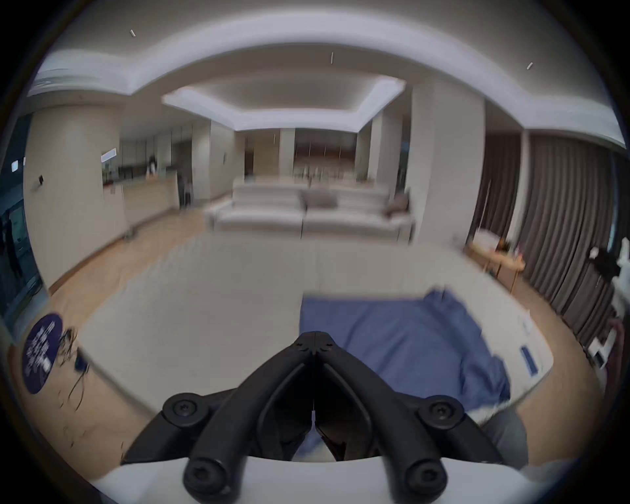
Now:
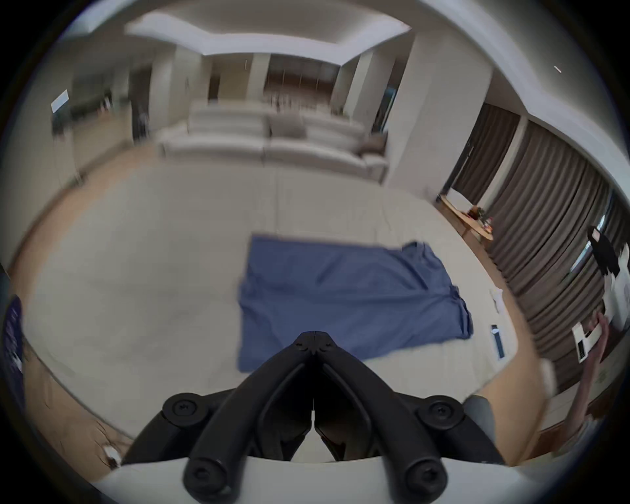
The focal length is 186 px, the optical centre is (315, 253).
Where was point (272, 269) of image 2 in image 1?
[318, 319]
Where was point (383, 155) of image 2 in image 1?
[408, 212]
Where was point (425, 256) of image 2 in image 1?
[444, 297]
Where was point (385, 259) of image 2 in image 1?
[408, 307]
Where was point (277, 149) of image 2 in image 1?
[313, 219]
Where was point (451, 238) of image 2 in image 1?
[475, 278]
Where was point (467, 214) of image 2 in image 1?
[496, 249]
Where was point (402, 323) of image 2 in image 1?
[423, 353]
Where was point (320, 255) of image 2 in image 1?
[354, 308]
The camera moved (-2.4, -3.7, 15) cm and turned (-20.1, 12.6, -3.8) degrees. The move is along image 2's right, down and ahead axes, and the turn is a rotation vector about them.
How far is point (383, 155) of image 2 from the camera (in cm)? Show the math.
Same point in image 1: (408, 212)
Lens distortion: too large to triangulate
Depth ≈ 194.8 cm
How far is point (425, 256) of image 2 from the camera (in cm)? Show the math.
Same point in image 1: (444, 297)
Lens distortion: too large to triangulate
Depth ≈ 57.1 cm
